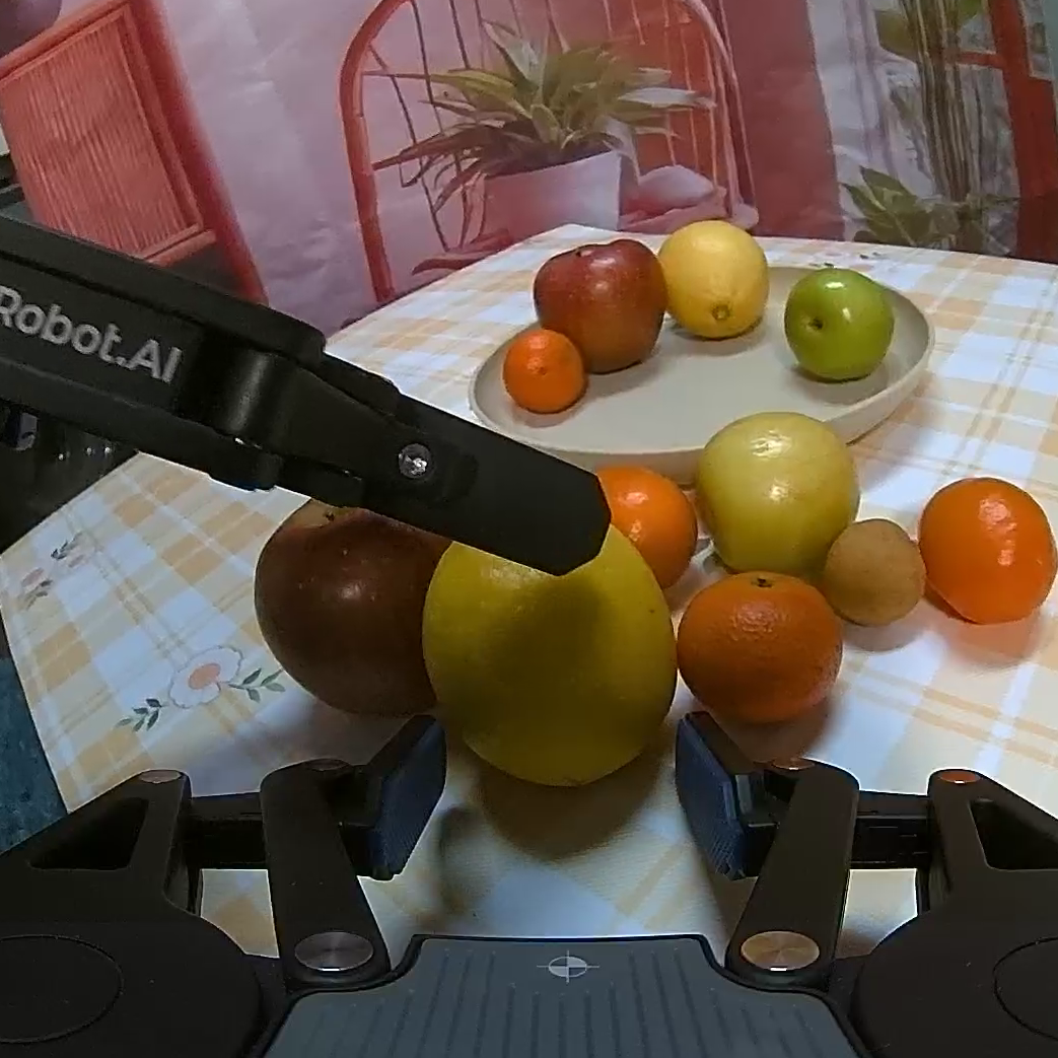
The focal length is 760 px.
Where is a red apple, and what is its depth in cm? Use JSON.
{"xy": [602, 293], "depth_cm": 31.1}
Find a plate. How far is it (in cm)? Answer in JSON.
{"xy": [652, 412], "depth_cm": 30.6}
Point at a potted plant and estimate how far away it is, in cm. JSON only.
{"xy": [540, 129], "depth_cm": 67.1}
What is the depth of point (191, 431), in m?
0.073
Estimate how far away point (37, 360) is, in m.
0.063
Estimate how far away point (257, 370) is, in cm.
7.5
